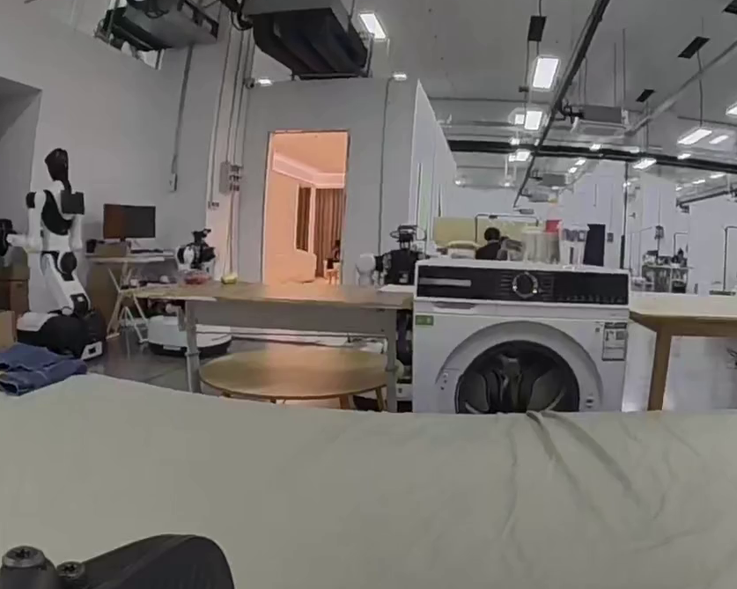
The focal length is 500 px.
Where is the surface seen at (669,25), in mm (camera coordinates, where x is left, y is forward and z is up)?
(-4976, 6844, 4876)

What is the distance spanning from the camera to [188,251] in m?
3.730

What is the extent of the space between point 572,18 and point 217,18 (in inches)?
230.62

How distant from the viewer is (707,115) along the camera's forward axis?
6.725 meters

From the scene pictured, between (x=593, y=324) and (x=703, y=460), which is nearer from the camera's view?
(x=703, y=460)

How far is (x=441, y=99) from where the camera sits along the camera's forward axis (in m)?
8.733

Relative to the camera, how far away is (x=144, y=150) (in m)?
5.790

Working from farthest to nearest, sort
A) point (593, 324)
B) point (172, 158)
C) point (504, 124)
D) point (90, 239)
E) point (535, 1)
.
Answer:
point (504, 124), point (535, 1), point (172, 158), point (90, 239), point (593, 324)

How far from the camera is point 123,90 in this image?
5.316m

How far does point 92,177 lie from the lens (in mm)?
5006

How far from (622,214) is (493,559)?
25.513ft

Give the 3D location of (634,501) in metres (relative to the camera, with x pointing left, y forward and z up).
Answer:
(-0.310, 0.514, -0.259)

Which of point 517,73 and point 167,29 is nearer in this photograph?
point 167,29

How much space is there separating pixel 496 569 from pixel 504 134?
337.86 inches

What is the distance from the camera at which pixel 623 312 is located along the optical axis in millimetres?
1195

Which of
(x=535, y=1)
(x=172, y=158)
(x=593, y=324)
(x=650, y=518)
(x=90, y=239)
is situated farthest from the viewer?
(x=535, y=1)

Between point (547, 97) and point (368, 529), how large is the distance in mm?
8577

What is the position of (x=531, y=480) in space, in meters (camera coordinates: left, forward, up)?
(-0.207, 0.612, -0.250)

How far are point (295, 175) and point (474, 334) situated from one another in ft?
20.829

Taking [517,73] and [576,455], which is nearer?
[576,455]

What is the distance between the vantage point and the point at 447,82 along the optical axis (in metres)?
8.637

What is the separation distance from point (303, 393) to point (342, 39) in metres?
5.077

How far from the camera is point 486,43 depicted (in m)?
8.265
